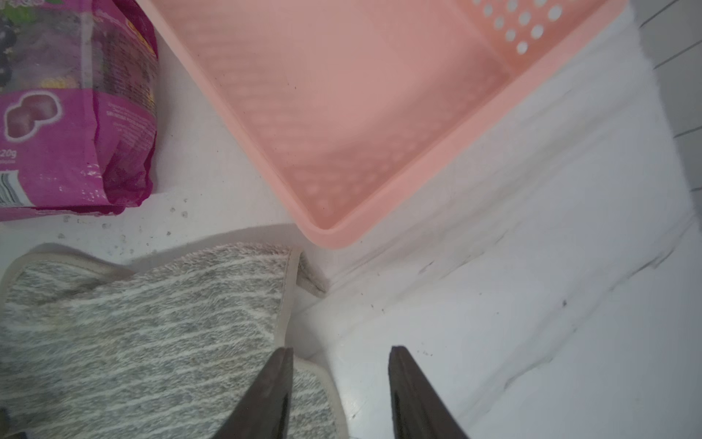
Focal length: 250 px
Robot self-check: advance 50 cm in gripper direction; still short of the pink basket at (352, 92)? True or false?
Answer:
False
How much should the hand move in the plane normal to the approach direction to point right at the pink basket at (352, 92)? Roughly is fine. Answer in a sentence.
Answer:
The sideways and vertical offset from the gripper's axis to the pink basket at (352, 92) is 1 cm to the right and 8 cm up.
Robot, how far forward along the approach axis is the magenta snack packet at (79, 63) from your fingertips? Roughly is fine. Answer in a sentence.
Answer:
Along the gripper's pointing direction, the magenta snack packet at (79, 63) lies ahead of the fingertips by 12 cm.
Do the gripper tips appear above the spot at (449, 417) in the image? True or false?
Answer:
True.
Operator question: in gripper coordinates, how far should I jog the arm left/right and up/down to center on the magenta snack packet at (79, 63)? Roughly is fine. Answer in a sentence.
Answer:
The alignment correction needed for the magenta snack packet at (79, 63) in the gripper's own frame is 17 cm to the left and 10 cm up.
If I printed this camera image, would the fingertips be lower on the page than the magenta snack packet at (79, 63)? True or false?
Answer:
True.
